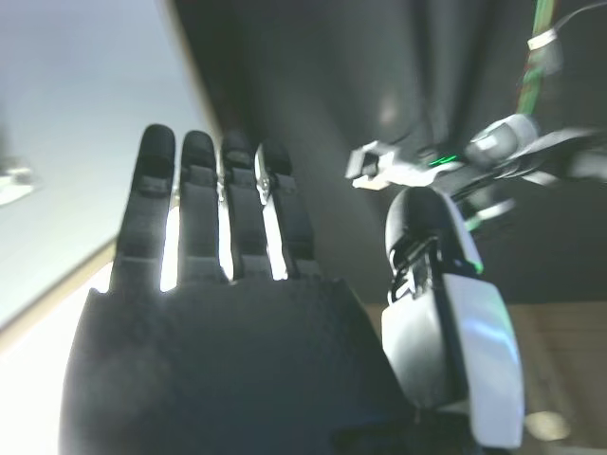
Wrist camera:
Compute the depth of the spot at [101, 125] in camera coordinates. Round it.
9 inches
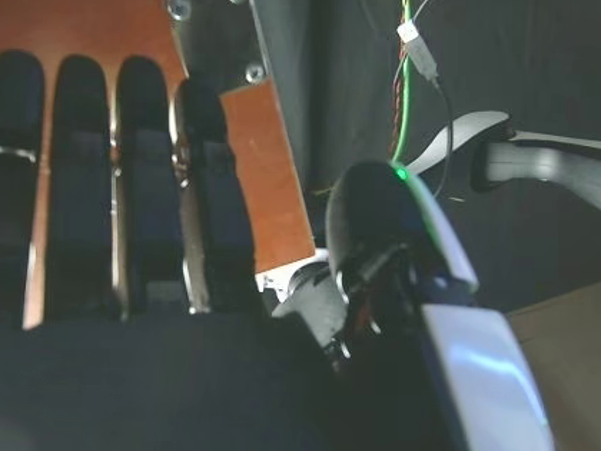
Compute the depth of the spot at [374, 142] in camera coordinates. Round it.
34 inches
